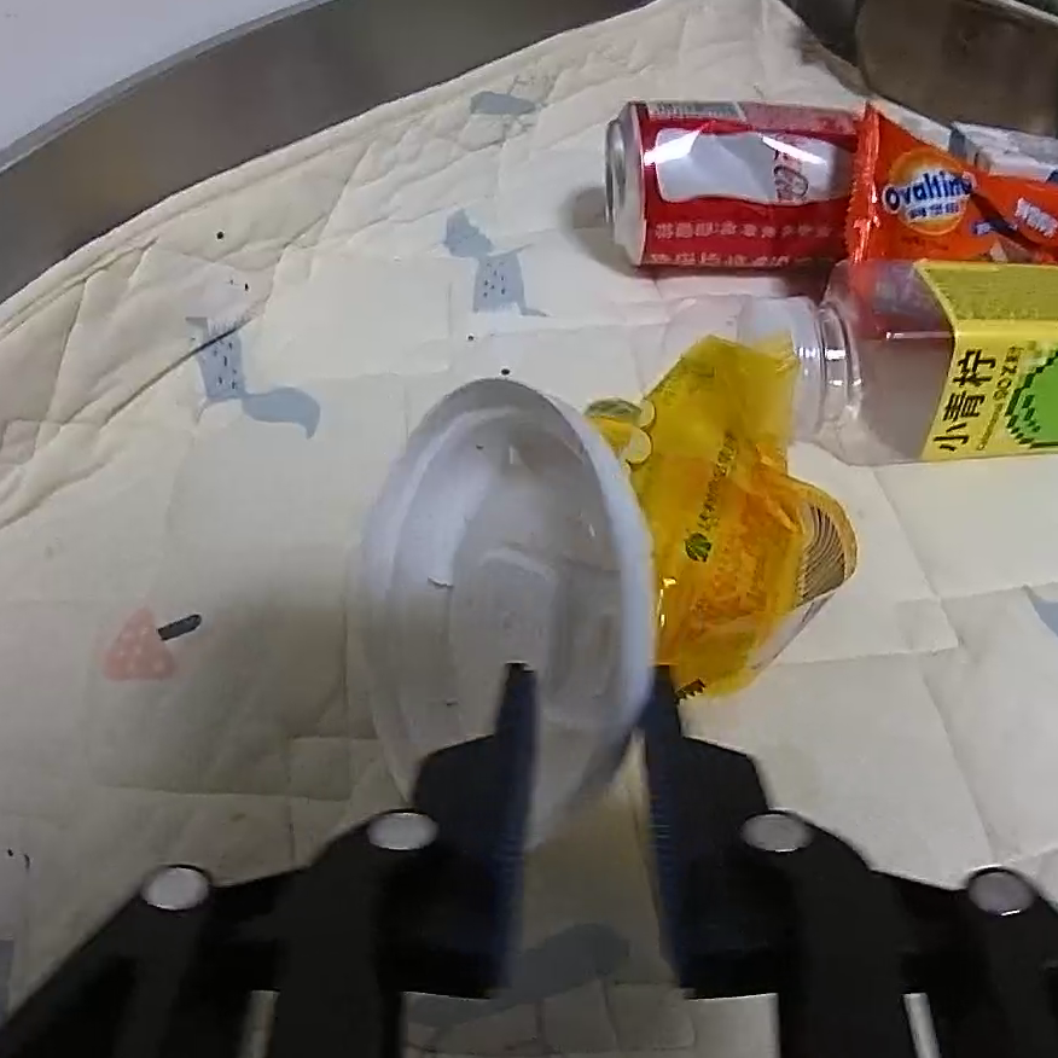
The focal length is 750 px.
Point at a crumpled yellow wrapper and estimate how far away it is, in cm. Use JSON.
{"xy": [740, 515], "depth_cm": 15.7}
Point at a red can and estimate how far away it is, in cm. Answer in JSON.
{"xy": [740, 185], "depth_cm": 24.3}
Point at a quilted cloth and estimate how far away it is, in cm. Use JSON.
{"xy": [100, 470], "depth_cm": 22.0}
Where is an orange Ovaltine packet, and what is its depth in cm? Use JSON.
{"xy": [955, 204], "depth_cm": 21.5}
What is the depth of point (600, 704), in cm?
11.2
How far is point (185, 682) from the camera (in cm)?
17.4
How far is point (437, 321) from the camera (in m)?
0.267
